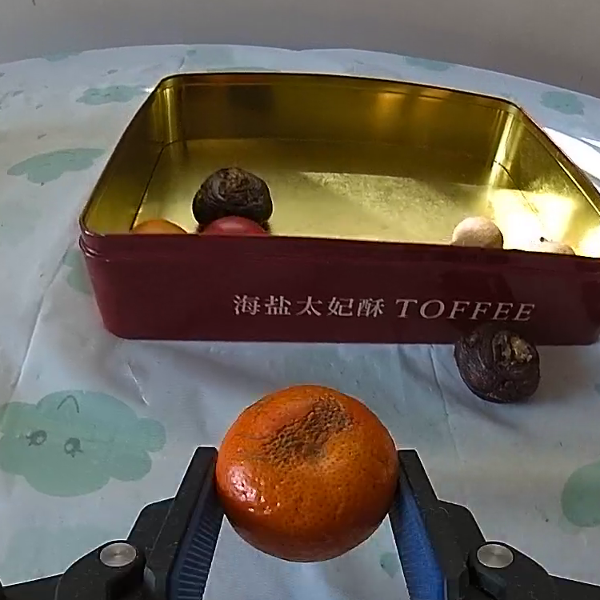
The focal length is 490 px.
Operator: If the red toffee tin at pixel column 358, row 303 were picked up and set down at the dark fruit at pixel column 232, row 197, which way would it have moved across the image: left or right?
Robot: left
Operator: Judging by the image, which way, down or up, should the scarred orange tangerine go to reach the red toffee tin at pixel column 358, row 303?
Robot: up
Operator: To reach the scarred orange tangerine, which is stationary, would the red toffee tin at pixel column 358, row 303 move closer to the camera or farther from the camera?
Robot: closer
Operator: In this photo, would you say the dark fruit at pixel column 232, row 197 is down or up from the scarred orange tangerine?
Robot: up
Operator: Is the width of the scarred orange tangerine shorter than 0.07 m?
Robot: yes
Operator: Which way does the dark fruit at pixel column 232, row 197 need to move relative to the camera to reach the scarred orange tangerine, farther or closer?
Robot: closer
